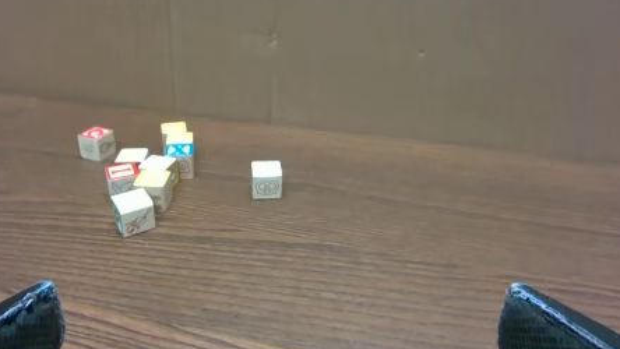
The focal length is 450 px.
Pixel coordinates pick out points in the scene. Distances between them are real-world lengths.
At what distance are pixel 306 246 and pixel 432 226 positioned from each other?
126 millimetres

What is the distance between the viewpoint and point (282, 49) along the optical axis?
0.591 meters

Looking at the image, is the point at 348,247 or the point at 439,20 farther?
the point at 439,20

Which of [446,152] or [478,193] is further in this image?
[446,152]

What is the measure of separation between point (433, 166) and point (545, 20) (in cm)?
20.7

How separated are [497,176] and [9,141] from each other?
0.608 m

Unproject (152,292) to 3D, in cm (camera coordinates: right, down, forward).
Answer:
(-12.2, 9.1, 34.9)

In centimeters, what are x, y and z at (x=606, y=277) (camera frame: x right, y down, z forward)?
(24.6, 8.4, 39.8)

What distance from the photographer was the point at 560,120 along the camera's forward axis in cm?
57.1

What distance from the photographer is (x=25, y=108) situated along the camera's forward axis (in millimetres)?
657

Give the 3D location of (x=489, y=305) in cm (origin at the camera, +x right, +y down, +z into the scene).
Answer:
(13.6, 9.9, 36.2)

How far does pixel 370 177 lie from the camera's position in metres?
0.523

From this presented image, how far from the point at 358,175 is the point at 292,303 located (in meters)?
0.213

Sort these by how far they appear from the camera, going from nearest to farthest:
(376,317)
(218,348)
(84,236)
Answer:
(218,348) → (376,317) → (84,236)

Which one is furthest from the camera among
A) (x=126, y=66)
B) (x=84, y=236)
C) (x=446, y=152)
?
(x=126, y=66)

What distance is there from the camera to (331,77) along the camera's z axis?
598 mm

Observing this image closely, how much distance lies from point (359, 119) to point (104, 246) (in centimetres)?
36.4

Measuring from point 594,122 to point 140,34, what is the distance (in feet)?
1.977

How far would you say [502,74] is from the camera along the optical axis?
55.7cm

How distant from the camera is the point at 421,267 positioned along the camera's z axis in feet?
1.298

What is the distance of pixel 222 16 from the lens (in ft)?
1.916

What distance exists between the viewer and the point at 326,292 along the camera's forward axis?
1.193 ft

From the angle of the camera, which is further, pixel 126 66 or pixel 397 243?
pixel 126 66
